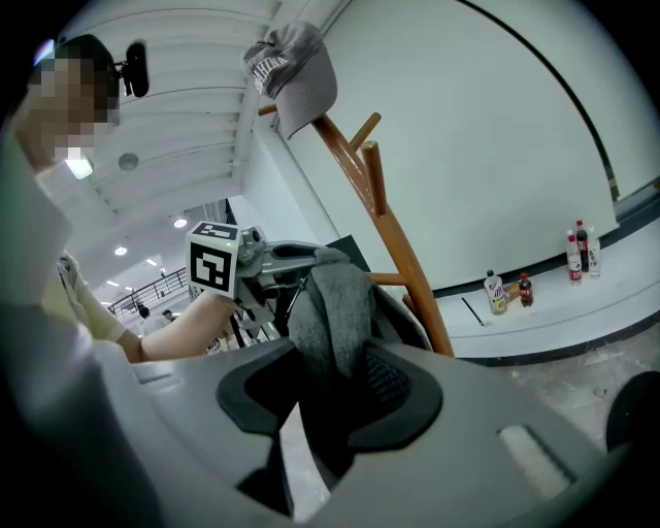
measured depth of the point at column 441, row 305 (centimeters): 85
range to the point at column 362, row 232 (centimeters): 117
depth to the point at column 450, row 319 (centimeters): 72
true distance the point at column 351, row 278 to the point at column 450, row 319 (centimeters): 95
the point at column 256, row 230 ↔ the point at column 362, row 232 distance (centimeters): 103
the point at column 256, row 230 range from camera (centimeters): 21
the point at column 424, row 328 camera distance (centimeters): 21
